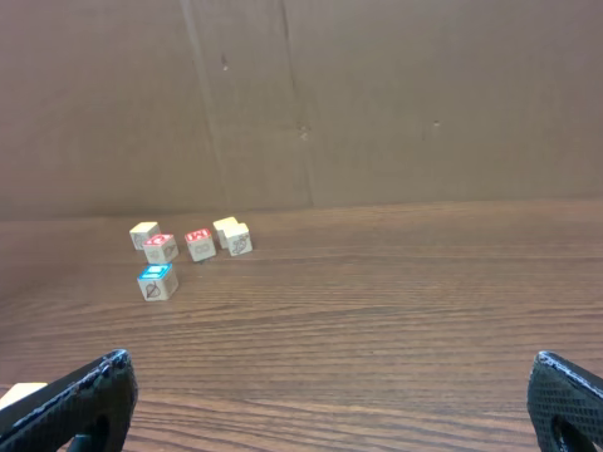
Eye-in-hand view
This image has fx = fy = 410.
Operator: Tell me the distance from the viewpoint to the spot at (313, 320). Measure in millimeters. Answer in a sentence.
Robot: The spot at (313, 320) sits 401 millimeters from the camera.
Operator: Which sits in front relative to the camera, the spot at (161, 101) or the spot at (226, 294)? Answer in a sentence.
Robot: Between the spot at (161, 101) and the spot at (226, 294), the one closer to the camera is the spot at (226, 294).
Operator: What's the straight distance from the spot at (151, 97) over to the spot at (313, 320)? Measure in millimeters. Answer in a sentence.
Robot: Between the spot at (151, 97) and the spot at (313, 320), the distance is 449 millimeters.
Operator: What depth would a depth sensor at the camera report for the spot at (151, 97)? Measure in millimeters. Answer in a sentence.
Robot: The scene depth at the spot at (151, 97) is 642 millimeters.
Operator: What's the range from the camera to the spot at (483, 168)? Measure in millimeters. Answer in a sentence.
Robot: Judging by eye, the spot at (483, 168) is 563 millimeters from the camera.
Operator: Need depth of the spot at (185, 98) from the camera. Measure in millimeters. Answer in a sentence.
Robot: The depth of the spot at (185, 98) is 629 millimeters.
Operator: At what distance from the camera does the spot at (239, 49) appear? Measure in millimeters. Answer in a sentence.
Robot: The spot at (239, 49) is at a depth of 574 millimeters.
